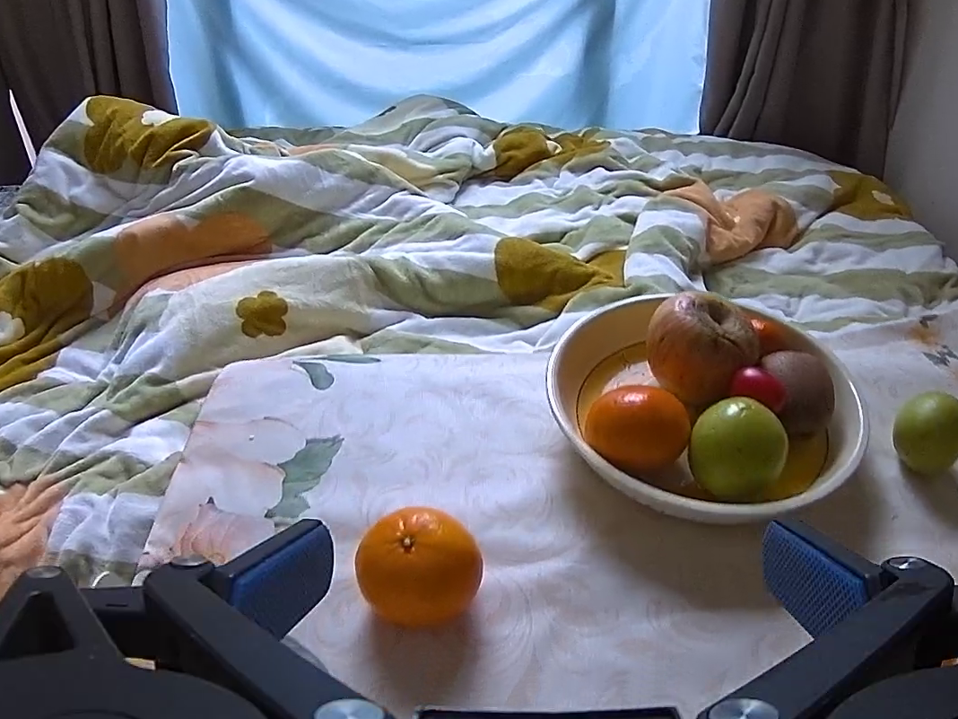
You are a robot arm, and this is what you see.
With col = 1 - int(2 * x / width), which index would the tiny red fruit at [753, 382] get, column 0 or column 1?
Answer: Column 0
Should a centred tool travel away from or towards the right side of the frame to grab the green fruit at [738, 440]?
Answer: Towards
